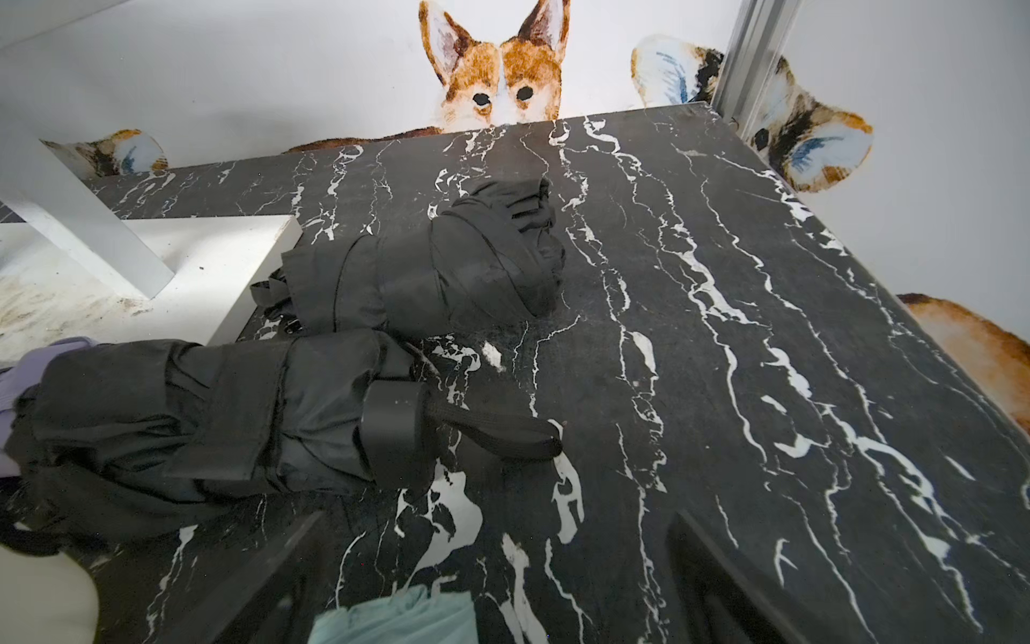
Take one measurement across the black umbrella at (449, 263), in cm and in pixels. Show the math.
True size ≈ 15.7 cm
Edges: (264, 307), (557, 239)
Size in the image = √((557 - 264)² + (307 - 239)²) = 301 px
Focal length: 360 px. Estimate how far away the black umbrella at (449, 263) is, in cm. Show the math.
Depth = focal length × true size / size in the image = 360 × 15.7 / 301 = 18.8 cm
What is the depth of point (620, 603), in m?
0.14
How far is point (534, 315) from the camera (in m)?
0.21
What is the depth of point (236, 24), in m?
0.34
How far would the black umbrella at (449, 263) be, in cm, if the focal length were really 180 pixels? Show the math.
Depth = focal length × true size / size in the image = 180 × 15.7 / 301 = 9.4 cm
